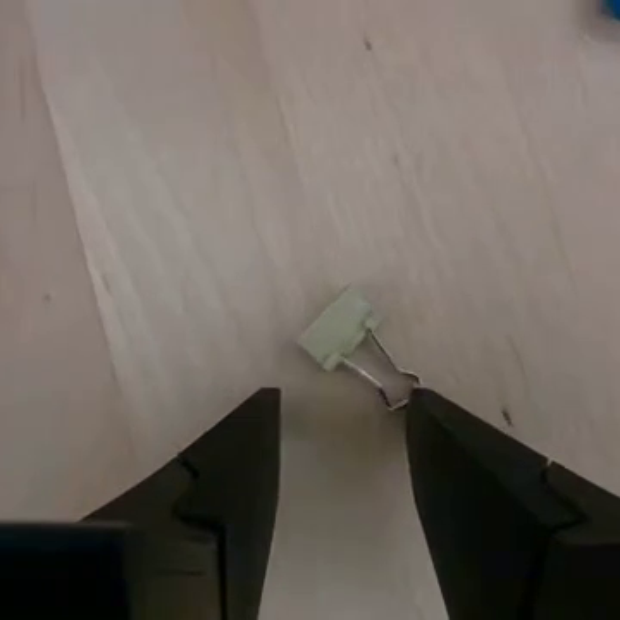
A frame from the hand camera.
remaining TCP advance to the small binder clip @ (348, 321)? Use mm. around 8 mm
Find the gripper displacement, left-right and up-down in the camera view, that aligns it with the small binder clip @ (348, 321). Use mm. right 1 mm; up 16 mm
